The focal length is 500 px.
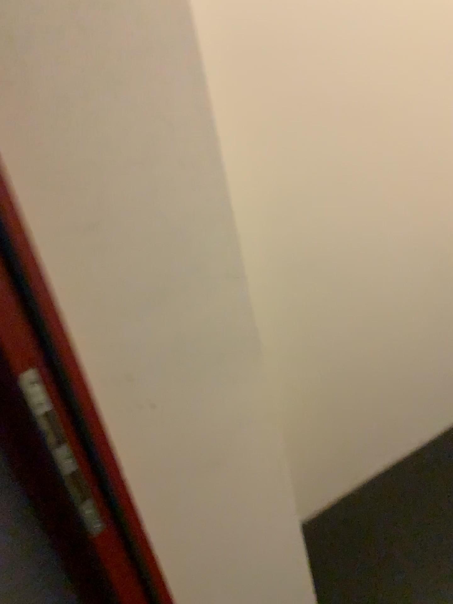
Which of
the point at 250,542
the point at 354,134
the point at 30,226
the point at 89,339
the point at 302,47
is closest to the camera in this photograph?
the point at 30,226

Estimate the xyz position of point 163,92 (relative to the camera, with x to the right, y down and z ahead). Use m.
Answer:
(-0.07, -0.24, 0.59)

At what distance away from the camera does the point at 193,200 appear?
650mm

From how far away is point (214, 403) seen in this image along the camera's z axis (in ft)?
2.40

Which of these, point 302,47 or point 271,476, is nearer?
point 271,476

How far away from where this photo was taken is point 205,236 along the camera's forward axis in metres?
0.68

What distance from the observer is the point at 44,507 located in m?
0.61

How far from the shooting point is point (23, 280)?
48 cm

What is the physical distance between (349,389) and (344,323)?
220 millimetres

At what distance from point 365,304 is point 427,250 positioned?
0.26 m

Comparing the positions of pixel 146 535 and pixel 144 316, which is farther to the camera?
pixel 146 535

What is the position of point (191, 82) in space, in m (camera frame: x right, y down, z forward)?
(-0.04, -0.26, 0.62)

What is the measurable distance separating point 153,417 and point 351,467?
1.14 m

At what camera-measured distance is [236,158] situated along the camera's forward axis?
3.62 ft

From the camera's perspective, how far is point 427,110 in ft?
4.32

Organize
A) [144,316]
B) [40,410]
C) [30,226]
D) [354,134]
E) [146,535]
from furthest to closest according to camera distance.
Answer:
[354,134]
[146,535]
[144,316]
[40,410]
[30,226]

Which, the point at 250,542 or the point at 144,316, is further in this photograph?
the point at 250,542

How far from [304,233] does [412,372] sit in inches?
26.6

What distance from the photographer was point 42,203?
495mm

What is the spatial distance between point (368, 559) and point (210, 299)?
1096 millimetres

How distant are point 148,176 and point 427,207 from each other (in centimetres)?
107

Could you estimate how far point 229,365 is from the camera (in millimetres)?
744

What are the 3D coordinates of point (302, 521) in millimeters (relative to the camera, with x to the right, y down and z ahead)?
(234, 690, 1534)
